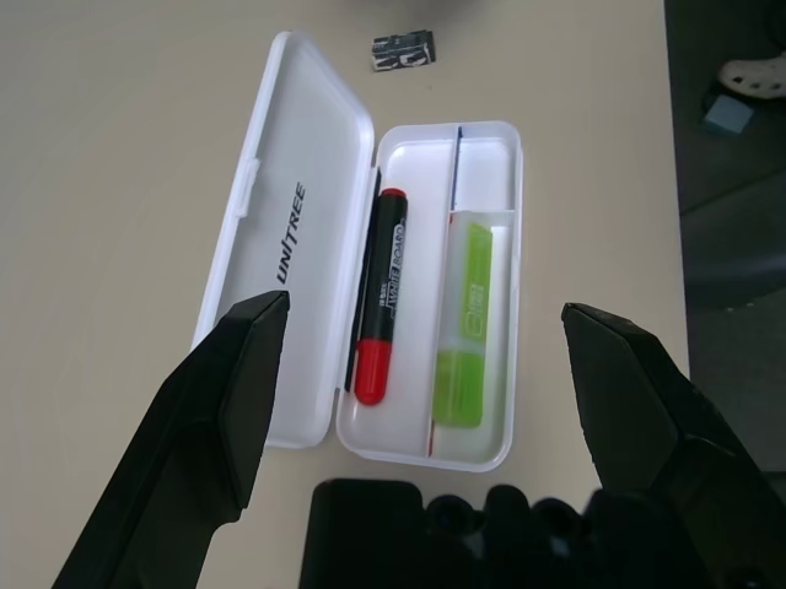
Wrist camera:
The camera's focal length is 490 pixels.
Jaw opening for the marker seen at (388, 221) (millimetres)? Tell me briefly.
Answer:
Measured across, the marker seen at (388, 221) comes to 18 millimetres.
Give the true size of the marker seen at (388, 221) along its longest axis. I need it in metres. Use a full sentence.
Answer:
Measured along its longest side, the marker seen at (388, 221) is about 0.125 metres.
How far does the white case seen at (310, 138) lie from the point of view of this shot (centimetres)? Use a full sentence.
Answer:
Measured from the camera, the white case seen at (310, 138) is 25.6 centimetres away.
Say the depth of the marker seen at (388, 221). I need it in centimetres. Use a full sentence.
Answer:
From the viewpoint of this photo, the marker seen at (388, 221) is 27.9 centimetres away.
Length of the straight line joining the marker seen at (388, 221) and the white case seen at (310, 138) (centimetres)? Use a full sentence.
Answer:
The actual distance between the marker seen at (388, 221) and the white case seen at (310, 138) is close to 6.3 centimetres.
